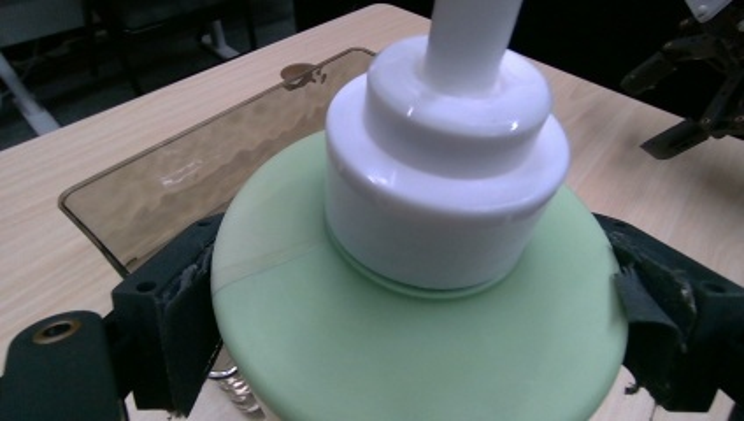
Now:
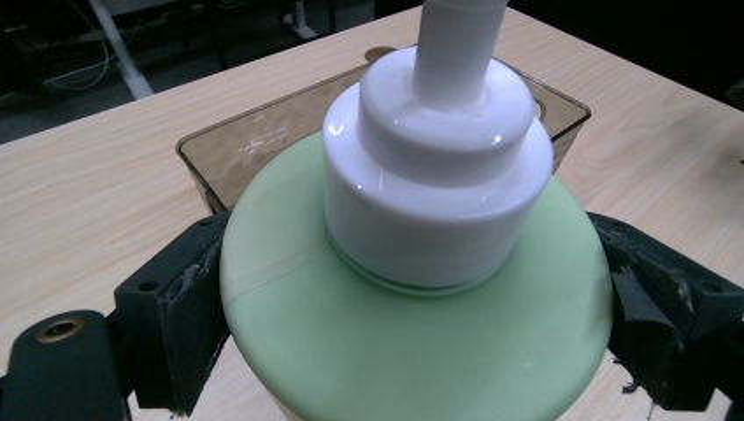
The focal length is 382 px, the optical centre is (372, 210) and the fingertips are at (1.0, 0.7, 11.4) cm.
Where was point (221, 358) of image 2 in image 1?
out of view
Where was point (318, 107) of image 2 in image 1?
[230, 137]
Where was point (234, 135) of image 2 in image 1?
[134, 178]
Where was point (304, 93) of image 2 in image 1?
[213, 122]
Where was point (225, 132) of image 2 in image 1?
[122, 175]
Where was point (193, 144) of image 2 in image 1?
[80, 194]
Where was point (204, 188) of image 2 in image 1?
[93, 246]
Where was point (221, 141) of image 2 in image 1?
[119, 185]
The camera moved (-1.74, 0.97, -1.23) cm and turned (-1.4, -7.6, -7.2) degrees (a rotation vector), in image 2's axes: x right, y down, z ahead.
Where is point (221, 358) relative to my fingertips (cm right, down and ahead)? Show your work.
In image 1: out of view, so can't triangulate
Depth by eye ≈ 23.7 cm
Right of the camera = (x − centre x) × depth ÷ focal length = (221 − 372) × 23.7 ÷ 382 = -9.4 cm
Down from the camera = (y − centre y) × depth ÷ focal length = (358 − 210) × 23.7 ÷ 382 = 9.2 cm
Offset = (right, down, depth) − fingertips = (-9.4, 9.2, 23.7) − (1.0, 0.7, 11.4) = (-10.4, 8.5, 12.3) cm
Between the fingers? no
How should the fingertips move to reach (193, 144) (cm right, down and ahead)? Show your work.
In image 1: (80, 194)
Lens distortion: small
With the camera's turn undone = (80, 194) rotated by (1.4, 7.6, 7.2) degrees = (157, 156)
Parallax in x = 157 − 193 = -36 px
Pixels from centre = 157 − 372 = -215 px
Depth = (focal length × move right − pixels from centre × move ahead) ÷ parallax = (382 × (-1.74) − (-215) × (-1.23)) ÷ (-36) = (-664.68 − 264.45) ÷ (-36) = -929.13 ÷ (-36) = 25.8 cm
Right of the camera = (x − centre x) × depth ÷ focal length = (193 − 372) × 25.8 ÷ 382 = -12.1 cm
Down from the camera = (y − centre y) × depth ÷ focal length = (144 − 210) × 25.8 ÷ 382 = -4.5 cm
Offset = (right, down, depth) − fingertips = (-12.1, -4.5, 25.8) − (1.0, 0.7, 11.4) = (-13.1, -5.2, 14.4) cm
Between the fingers? no
